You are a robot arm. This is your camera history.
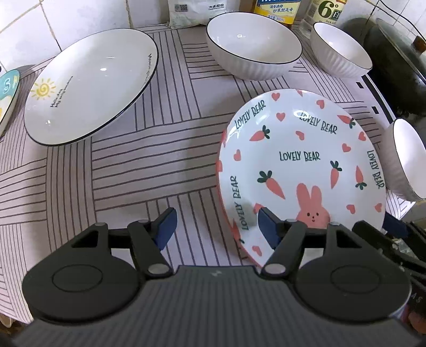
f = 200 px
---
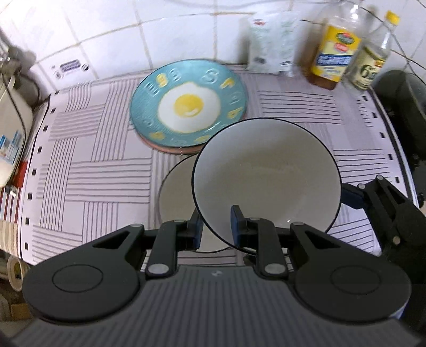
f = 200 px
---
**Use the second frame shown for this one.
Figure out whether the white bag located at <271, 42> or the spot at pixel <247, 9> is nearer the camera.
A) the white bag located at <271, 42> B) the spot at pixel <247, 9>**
B

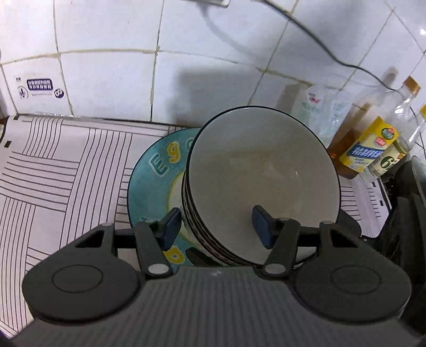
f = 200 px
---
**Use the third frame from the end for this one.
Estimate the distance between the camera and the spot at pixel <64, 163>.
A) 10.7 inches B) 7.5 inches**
B

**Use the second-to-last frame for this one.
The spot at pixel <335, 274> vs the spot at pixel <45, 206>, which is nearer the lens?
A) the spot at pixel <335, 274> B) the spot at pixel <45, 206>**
A

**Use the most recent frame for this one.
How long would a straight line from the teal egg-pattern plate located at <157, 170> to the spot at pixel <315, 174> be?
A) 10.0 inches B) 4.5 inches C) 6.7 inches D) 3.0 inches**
C

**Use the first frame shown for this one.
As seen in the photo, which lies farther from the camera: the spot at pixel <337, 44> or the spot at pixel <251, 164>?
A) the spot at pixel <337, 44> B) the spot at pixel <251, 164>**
A

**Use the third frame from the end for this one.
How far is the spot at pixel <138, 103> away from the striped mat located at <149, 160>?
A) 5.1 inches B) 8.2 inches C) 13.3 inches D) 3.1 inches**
D

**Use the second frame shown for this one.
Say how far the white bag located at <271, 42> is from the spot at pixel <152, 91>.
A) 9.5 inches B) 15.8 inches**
A

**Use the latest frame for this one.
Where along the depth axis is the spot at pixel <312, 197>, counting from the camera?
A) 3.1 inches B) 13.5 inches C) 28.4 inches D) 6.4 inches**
D

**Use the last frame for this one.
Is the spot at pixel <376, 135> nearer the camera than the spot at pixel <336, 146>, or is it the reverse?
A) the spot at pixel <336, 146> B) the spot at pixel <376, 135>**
B

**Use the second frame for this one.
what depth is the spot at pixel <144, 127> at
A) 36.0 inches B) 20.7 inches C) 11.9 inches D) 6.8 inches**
C

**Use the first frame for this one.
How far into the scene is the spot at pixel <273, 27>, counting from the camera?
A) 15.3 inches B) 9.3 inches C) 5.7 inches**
B

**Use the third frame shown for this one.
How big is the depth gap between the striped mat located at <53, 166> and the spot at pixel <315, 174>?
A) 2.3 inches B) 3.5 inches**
A

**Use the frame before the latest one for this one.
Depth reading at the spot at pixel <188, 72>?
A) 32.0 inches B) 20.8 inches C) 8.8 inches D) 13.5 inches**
D

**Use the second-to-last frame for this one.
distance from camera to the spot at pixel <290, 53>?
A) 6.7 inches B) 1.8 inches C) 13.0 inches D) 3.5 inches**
C

